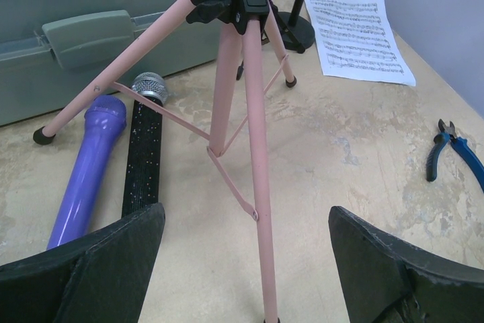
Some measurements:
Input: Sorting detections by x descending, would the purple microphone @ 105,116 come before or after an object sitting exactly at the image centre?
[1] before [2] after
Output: 2
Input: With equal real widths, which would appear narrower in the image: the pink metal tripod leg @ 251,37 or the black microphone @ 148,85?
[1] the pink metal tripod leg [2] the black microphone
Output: 2
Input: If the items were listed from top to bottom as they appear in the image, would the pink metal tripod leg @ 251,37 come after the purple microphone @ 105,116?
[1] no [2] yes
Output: 1
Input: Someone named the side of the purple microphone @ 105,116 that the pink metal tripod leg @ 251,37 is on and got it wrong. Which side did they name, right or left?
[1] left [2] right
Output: 1
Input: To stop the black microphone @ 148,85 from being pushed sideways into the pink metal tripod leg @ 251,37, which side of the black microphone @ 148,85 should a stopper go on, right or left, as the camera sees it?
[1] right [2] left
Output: 1
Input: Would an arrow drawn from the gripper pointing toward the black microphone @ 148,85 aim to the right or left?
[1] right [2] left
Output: 2
